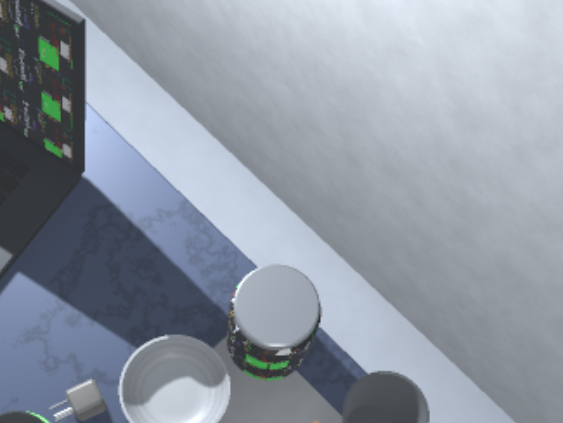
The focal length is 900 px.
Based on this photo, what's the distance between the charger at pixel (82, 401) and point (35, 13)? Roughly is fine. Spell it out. Three hundred forty-eight millimetres.
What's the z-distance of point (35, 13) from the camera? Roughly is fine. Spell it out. Seven hundred ninety-five millimetres.
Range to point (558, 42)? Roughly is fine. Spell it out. Nine hundred sixteen millimetres.
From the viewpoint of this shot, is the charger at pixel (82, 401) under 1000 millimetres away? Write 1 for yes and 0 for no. 1
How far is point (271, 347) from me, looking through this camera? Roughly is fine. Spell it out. Seven hundred seventy-eight millimetres.
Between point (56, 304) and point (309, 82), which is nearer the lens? Point (56, 304).
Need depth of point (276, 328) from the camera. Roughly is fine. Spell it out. Seven hundred seventy-nine millimetres.
